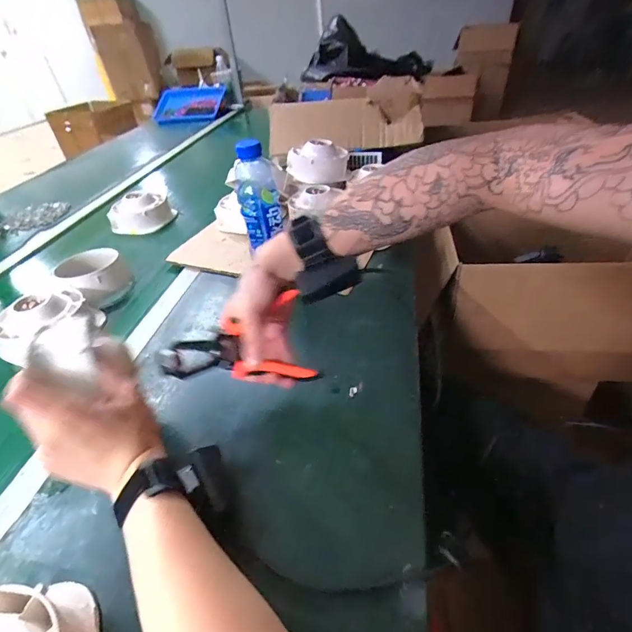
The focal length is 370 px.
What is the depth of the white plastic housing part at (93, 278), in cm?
69.4
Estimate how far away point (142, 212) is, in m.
0.865
